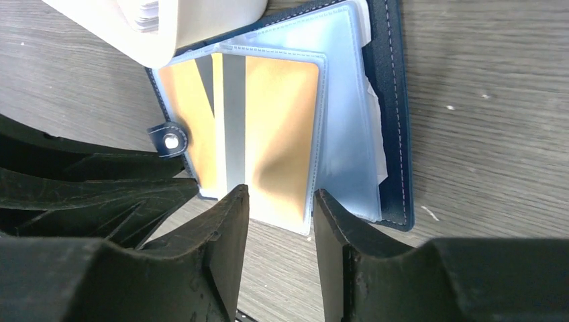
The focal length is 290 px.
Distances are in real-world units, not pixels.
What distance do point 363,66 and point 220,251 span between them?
89mm

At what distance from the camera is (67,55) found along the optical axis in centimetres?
24.6

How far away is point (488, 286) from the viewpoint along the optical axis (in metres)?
0.032

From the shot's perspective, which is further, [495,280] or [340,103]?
[340,103]

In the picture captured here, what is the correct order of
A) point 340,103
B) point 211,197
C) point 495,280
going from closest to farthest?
1. point 495,280
2. point 340,103
3. point 211,197

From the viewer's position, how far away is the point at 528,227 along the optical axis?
0.117 metres

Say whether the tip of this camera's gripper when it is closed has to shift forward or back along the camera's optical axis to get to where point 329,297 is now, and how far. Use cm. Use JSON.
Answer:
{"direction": "back", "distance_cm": 5.0}

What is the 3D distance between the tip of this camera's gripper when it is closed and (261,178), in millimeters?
21

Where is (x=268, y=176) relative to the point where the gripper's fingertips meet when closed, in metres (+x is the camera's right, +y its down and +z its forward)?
(-0.007, -0.009, 0.012)

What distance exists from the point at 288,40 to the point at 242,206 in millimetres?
75

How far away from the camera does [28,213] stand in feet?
0.448

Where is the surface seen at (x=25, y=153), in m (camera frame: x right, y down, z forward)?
(-0.137, -0.005, 0.151)

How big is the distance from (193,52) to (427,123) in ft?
0.394

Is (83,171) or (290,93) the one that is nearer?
(290,93)

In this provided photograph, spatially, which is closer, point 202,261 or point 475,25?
point 202,261

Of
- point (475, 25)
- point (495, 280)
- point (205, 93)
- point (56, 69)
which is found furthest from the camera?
point (56, 69)

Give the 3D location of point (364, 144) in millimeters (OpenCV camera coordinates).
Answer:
(35, -8, 130)

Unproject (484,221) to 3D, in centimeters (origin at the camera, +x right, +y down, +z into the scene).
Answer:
(8.6, 2.6, 12.5)

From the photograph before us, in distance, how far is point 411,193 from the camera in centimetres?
13.4

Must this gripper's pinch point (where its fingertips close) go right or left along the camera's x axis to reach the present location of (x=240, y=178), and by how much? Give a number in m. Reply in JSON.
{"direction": "left", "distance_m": 0.024}

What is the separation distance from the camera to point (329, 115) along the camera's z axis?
0.432 ft

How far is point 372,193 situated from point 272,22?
0.091m

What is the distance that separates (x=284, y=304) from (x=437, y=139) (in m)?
0.180

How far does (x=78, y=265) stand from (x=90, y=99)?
27.9 cm

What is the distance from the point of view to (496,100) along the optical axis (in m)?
0.105

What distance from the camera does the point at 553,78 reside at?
0.095 meters

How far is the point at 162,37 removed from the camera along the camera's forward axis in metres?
0.090
